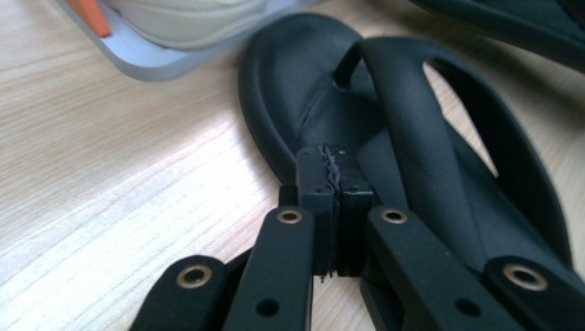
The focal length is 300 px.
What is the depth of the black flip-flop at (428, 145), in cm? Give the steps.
Actual span ≈ 19.1 cm
Opposite edges: (242, 62), (558, 203)
Span in the image = √((558 - 242)² + (203 - 62)²) = 346 px
Distance from the camera = focal length · actual span / span in the image = 300 · 19.1 / 346 = 16.6 cm
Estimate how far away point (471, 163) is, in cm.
17.9
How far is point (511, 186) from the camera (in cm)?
17.3
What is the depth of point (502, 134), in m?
0.167
